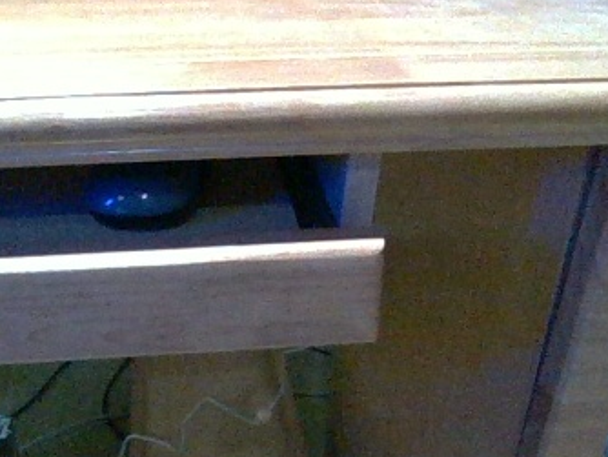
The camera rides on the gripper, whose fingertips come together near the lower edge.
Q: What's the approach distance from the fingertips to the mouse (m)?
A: About 0.197 metres.
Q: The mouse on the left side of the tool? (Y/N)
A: Y.
